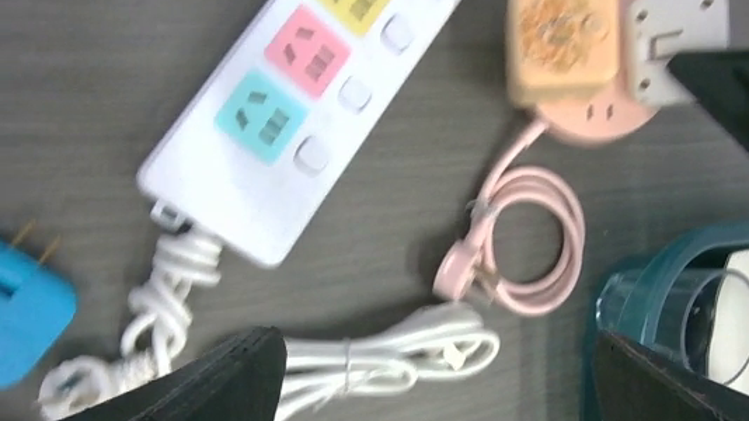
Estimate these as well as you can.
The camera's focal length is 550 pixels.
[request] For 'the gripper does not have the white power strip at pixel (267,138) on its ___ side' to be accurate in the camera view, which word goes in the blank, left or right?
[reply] right
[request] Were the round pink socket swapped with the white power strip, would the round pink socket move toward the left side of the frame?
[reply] yes
